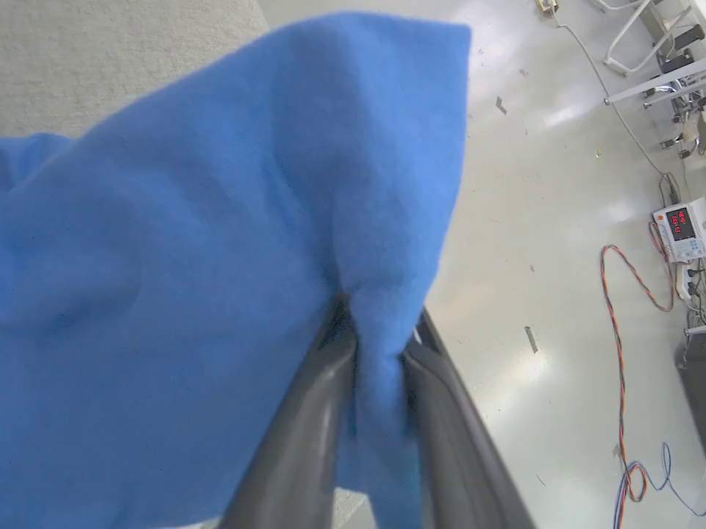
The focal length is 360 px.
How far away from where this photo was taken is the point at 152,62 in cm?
19.3

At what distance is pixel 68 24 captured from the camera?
17.3cm

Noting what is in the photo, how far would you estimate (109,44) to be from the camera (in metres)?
0.183

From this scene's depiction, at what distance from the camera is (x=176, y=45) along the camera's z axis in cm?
20.5

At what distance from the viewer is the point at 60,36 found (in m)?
0.170

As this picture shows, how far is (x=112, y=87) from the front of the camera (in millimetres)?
178

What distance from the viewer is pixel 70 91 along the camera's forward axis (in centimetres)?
16.7
